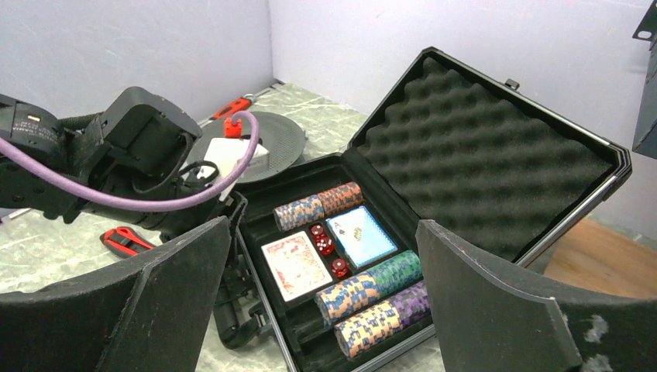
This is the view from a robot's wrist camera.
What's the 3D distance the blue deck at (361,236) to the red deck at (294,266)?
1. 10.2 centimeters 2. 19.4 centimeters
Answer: 1
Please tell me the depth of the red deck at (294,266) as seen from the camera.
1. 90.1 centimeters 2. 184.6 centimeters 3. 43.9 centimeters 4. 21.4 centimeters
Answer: 3
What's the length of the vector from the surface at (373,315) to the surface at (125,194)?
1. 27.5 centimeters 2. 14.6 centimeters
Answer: 1
